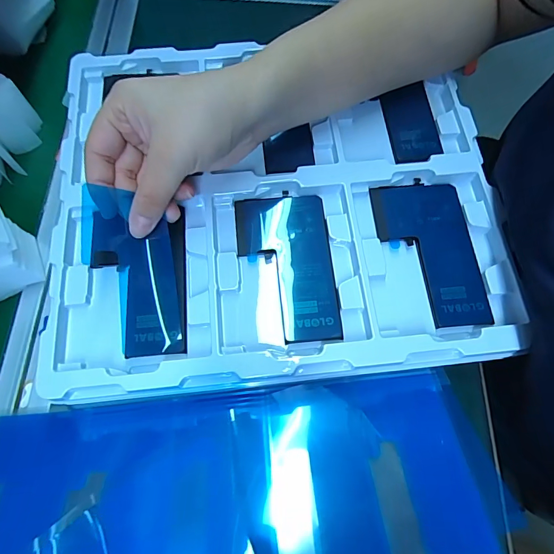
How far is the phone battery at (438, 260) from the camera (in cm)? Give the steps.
Edge pixels: (409, 185), (450, 327)
Physical span ≈ 10.6 cm
Span in pixels = √((450 - 409)² + (327 - 185)²) = 148 px
Focal length ≈ 380 px
Depth = focal length · physical span / span in pixels = 380 · 10.6 / 148 = 27.2 cm
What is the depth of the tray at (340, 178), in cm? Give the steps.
Edge pixels: (48, 291), (519, 291)
Physical span ≈ 35.1 cm
Span in pixels = 519 - 48 = 471 px
Depth = focal length · physical span / span in pixels = 380 · 35.1 / 471 = 28.3 cm
